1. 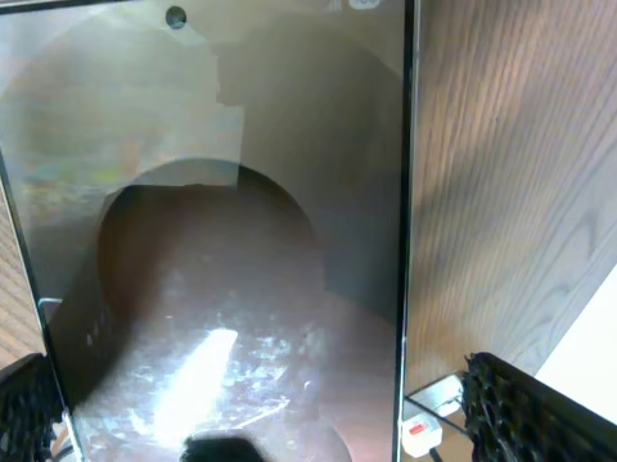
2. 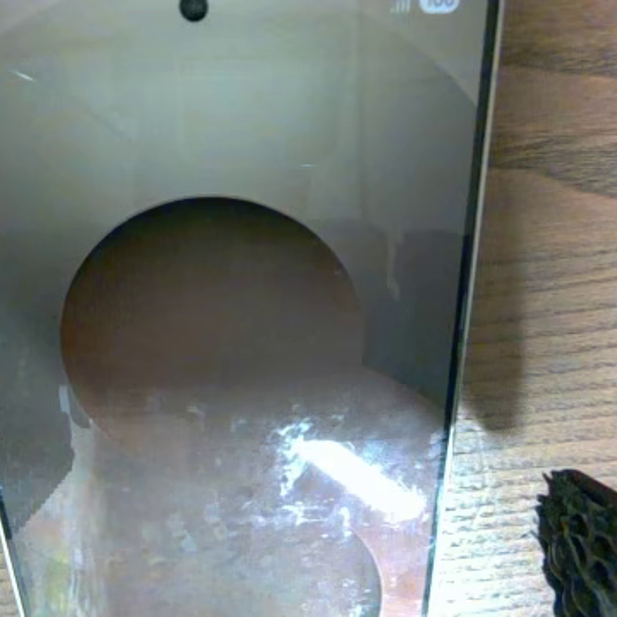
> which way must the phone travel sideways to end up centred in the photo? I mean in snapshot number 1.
Right
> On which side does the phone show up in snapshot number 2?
Left
